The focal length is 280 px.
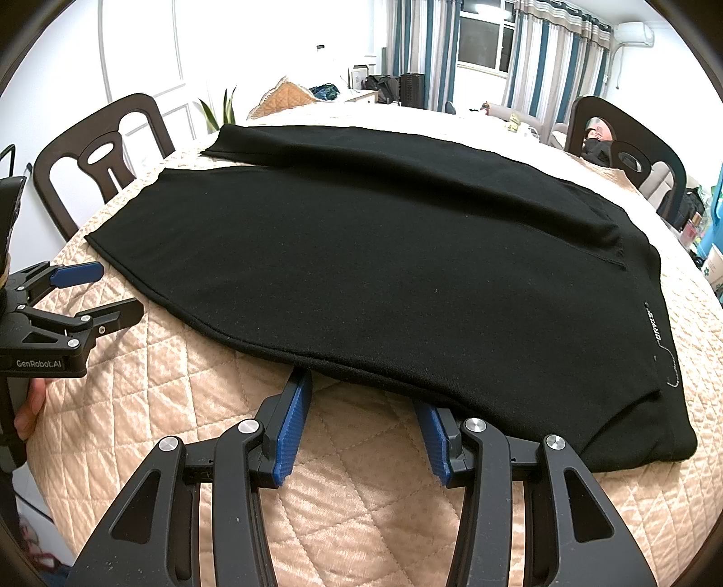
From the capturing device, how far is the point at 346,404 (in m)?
0.123

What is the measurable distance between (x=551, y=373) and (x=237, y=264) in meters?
0.186

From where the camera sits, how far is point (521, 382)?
0.107 m

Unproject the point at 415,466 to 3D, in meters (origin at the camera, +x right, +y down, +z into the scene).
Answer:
(0.025, 0.070, 0.105)

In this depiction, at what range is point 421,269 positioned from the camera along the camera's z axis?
0.150 m

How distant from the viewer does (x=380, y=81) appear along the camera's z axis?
2497 millimetres

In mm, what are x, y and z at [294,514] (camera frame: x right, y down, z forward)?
(-27, 89, 91)

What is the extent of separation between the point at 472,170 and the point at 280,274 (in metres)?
0.223

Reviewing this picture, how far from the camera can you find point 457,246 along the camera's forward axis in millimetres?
165

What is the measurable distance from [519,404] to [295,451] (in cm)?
9.2

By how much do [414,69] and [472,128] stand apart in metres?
3.638

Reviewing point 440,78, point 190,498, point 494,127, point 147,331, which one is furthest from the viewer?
point 440,78

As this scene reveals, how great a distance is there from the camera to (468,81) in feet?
8.469

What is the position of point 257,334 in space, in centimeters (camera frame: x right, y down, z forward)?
(-4.9, 1.5, 12.8)

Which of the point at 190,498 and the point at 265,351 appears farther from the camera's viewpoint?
the point at 265,351

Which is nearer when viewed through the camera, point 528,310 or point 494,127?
point 528,310

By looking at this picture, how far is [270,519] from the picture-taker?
0.088m

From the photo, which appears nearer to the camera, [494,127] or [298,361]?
[298,361]

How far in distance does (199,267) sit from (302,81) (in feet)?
7.889

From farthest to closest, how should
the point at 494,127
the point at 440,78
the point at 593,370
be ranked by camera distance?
1. the point at 440,78
2. the point at 494,127
3. the point at 593,370

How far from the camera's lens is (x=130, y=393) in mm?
118

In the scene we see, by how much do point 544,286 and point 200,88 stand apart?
174.8 centimetres

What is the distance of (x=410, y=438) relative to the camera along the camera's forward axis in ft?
0.370
